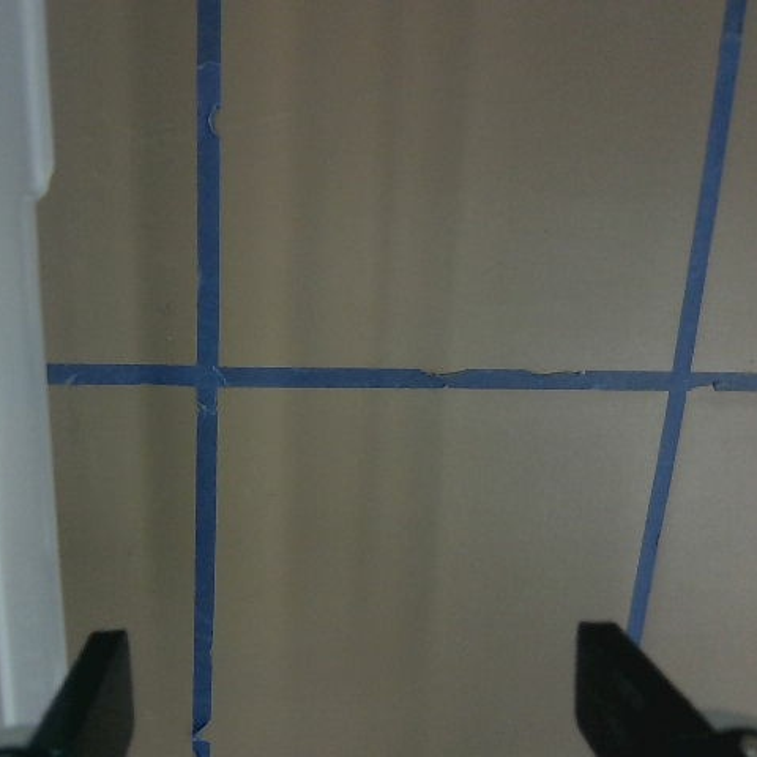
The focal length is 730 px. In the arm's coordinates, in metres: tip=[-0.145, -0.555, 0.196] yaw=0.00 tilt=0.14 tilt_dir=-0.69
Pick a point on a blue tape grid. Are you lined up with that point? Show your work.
Blue tape grid: at (205, 377)
Spot straight below the gripper: (275, 417)
Error right in the image ≈ -0.032 m
Error up in the image ≈ 0.021 m
Image right, in the arm's axes = (cos(yaw), sin(yaw)) = (cos(0.00), sin(0.00)) = (1.000, 0.000)
Image up, in the arm's axes = (-sin(yaw), cos(yaw)) = (0.000, 1.000)
Move = error right · image right + error up · image up = -0.032 · (1.000, 0.000) + 0.021 · (0.000, 1.000) = (-0.032, 0.021) m
Goal = tip + move = (-0.145, -0.555) + (-0.032, 0.021) = (-0.177, -0.534) m
Distance to move = √((-0.032)² + 0.021²) = 0.038 m
Lined up (within 0.02 m)? 0.038 ≥ 0.02, so no
